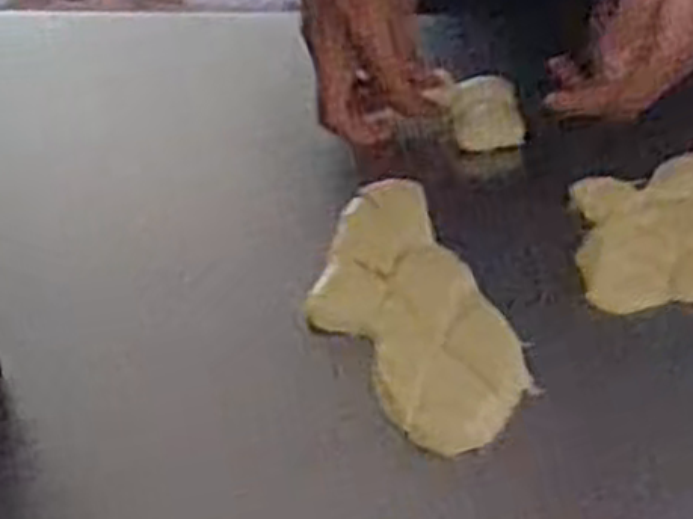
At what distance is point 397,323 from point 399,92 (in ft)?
0.519

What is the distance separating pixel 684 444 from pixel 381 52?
320 mm

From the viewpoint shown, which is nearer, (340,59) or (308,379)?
(340,59)

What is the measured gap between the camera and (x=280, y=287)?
802mm

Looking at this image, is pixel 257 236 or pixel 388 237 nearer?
pixel 388 237

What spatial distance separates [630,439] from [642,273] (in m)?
0.156

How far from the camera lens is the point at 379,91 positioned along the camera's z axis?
0.726 m

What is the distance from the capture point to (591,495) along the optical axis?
2.529ft

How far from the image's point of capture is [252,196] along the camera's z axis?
80.1cm

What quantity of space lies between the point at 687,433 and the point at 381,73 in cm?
30.7

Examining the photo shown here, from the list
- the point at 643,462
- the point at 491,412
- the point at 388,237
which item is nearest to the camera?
the point at 491,412

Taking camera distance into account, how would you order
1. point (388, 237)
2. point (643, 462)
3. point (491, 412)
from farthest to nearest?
point (643, 462) > point (388, 237) > point (491, 412)

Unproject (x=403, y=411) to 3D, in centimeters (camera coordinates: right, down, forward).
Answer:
(3.0, 7.9, 60.8)

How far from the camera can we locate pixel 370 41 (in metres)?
0.712

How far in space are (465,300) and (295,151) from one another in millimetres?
203

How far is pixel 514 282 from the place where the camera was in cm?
79.1

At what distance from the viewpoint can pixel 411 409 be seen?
60.8 centimetres

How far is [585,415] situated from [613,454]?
1.27 inches

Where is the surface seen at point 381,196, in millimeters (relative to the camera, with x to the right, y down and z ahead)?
(21, -38, 707)

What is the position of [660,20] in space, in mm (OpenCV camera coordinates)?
(176, -134, 653)

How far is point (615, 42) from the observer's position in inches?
25.94

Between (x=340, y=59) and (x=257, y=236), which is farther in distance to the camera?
(x=257, y=236)

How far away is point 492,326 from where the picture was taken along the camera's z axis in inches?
25.25
